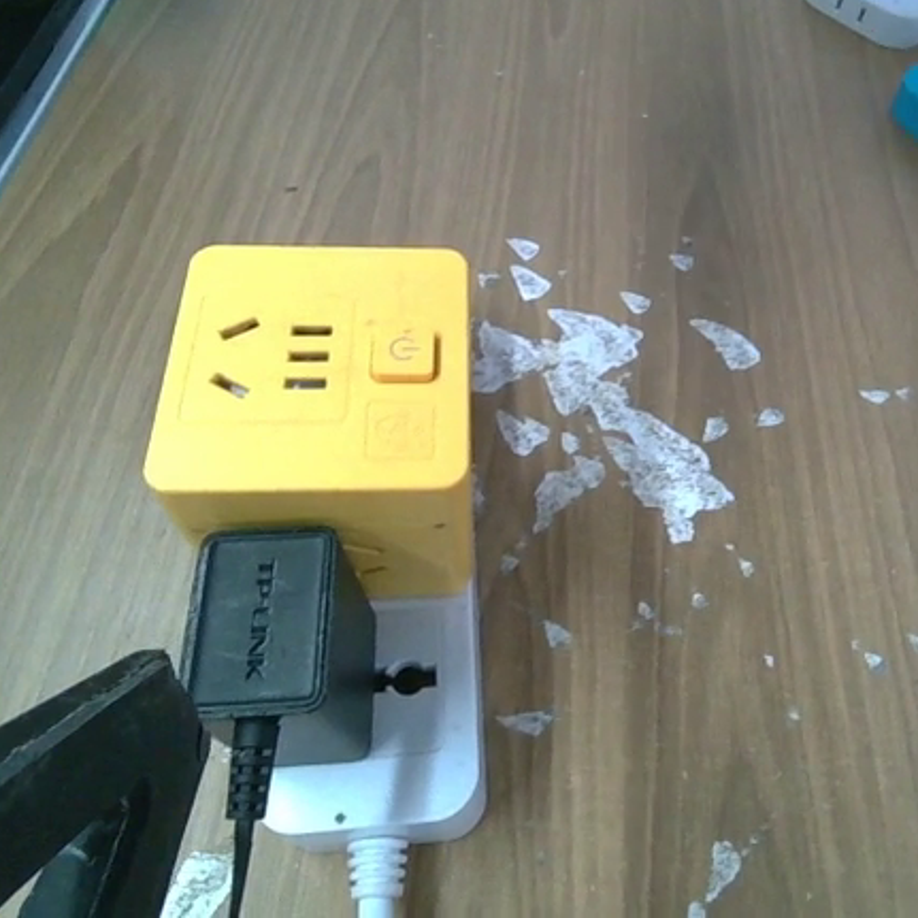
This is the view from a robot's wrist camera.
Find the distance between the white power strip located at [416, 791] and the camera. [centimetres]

The depth of the white power strip located at [416, 791] is 17.8 centimetres.

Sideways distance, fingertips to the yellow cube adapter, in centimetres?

Compared with the fingertips, the yellow cube adapter sits off to the side by 4.9 centimetres left.

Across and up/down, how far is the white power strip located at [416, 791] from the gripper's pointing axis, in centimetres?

To center the white power strip located at [416, 791] on the tool axis, the gripper moves 3.3 centimetres left and 8.0 centimetres down.

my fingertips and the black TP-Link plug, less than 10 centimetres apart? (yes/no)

Yes

